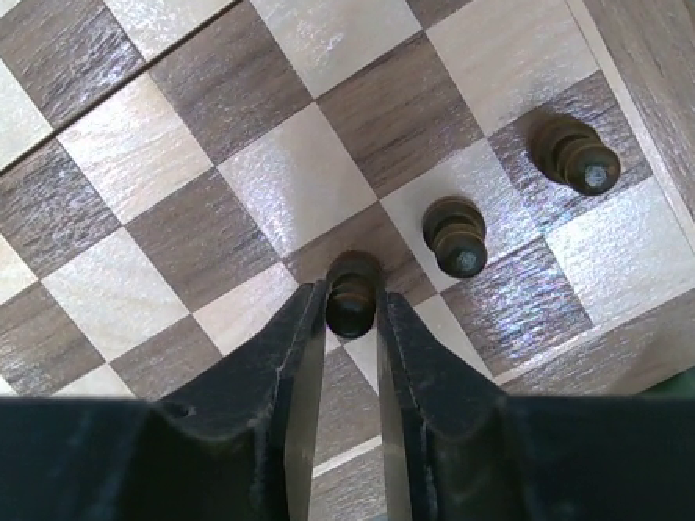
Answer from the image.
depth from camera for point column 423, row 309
About 0.164 meters
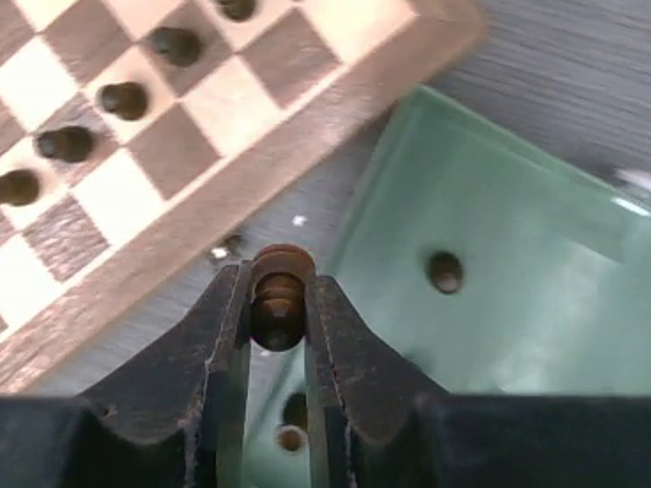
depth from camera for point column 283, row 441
About 0.310 meters
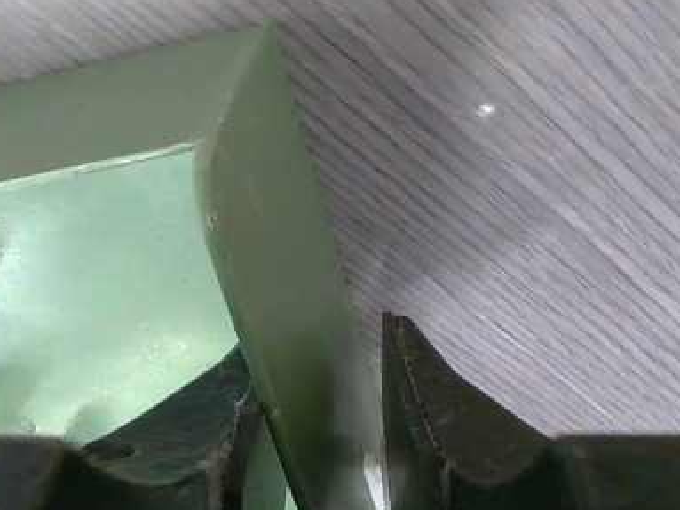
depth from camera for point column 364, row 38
About 0.131 meters
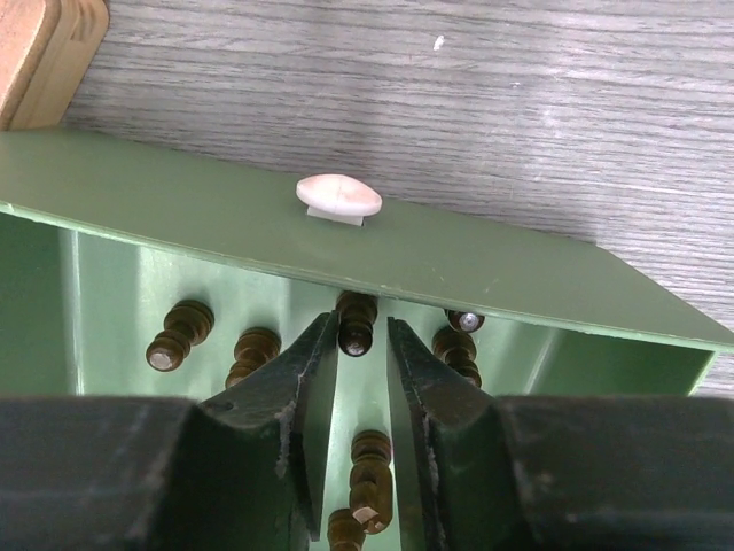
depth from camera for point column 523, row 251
About 0.125 meters
